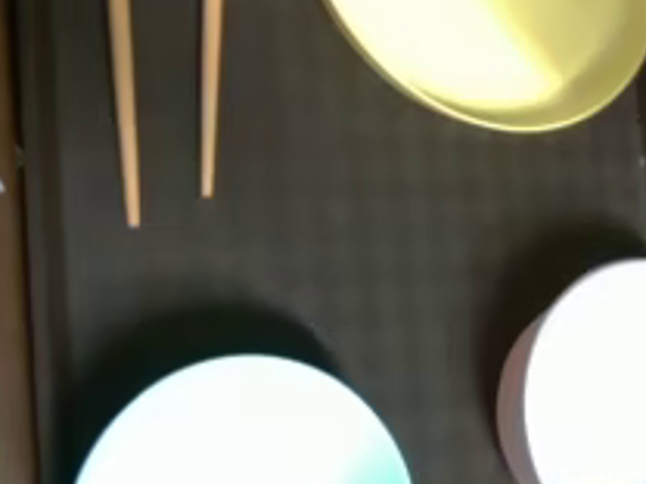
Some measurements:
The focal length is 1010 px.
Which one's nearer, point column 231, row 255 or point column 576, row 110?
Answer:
Point column 231, row 255.
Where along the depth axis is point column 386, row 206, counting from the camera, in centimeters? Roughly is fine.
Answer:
41 centimeters.
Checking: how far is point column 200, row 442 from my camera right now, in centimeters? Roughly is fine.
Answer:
36 centimeters.
